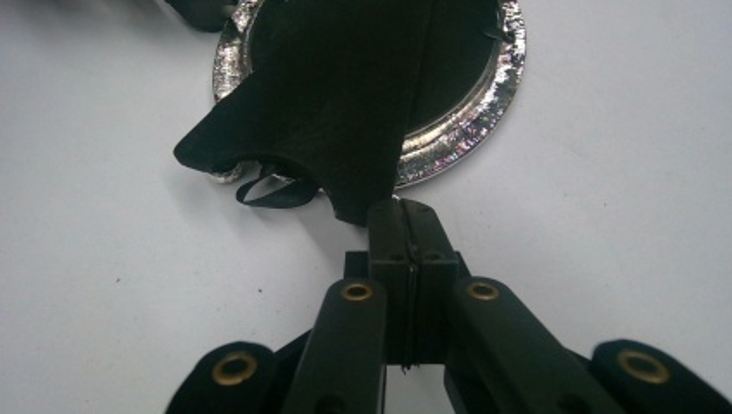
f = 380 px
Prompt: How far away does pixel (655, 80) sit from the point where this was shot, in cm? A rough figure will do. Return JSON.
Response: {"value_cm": 17}

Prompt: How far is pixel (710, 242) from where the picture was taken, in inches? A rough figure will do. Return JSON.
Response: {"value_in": 5}

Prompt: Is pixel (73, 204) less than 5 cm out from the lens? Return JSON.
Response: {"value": false}

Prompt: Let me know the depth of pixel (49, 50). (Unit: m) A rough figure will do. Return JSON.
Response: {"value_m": 0.16}

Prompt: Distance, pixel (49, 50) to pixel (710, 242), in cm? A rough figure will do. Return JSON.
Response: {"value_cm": 26}

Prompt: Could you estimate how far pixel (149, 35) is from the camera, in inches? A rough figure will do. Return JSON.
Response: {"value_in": 6}

